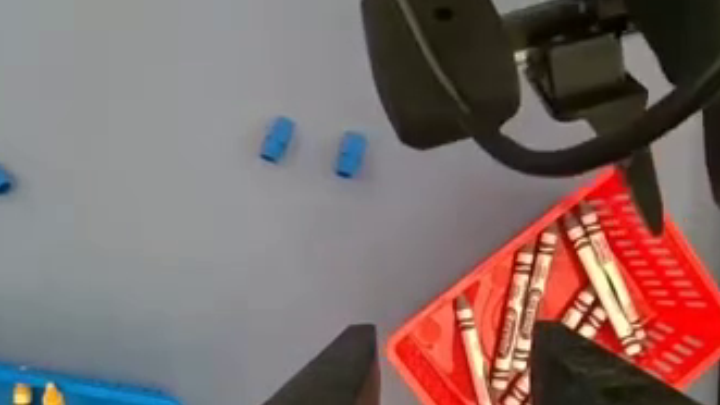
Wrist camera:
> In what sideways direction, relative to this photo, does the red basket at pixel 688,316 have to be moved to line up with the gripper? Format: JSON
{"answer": "left"}
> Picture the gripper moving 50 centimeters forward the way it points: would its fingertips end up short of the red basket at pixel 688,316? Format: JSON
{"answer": false}
